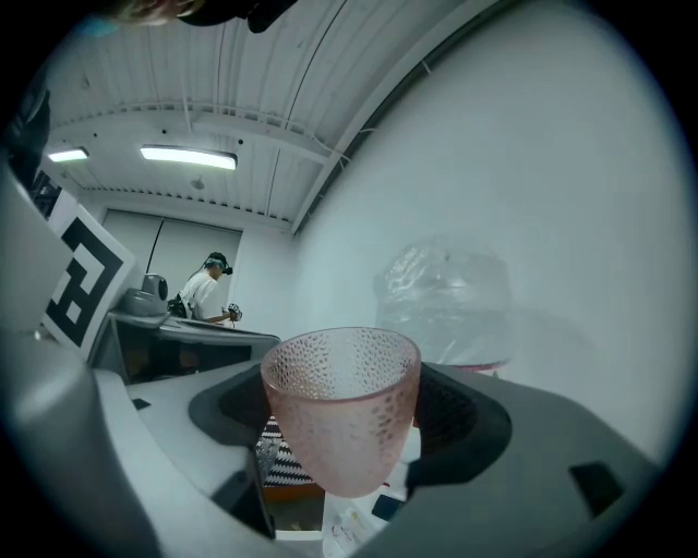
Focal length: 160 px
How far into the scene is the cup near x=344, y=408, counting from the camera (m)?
0.05 m.
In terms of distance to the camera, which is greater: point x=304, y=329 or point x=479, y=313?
Point x=304, y=329.
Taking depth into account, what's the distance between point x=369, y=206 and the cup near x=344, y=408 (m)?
1.11 m.
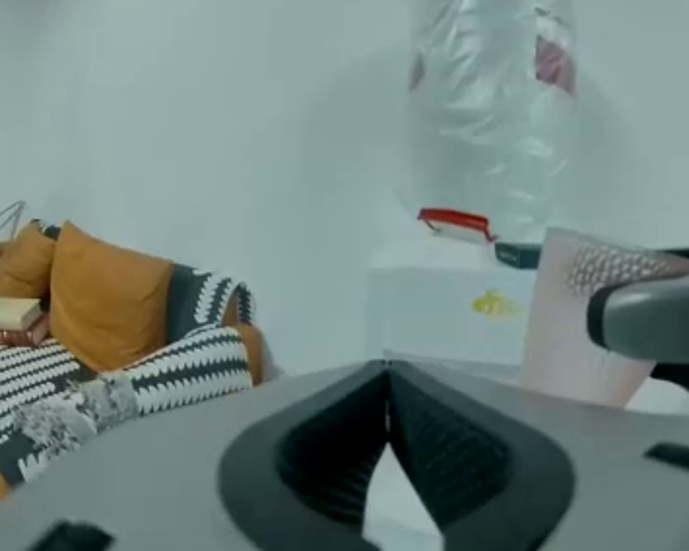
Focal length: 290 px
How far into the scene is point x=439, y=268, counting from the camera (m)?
0.30 m.
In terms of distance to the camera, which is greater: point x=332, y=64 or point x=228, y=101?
Point x=228, y=101.
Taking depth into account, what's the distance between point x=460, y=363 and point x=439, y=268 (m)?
0.12 m.
